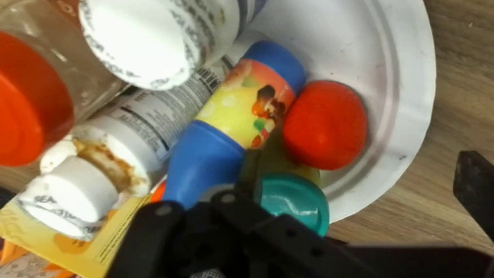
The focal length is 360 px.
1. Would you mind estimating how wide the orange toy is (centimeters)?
4.3 cm
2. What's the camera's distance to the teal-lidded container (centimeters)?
17.3 cm
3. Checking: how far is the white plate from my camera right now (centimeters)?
16.2 cm
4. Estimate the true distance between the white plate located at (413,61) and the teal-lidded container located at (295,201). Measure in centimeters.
8.5 cm
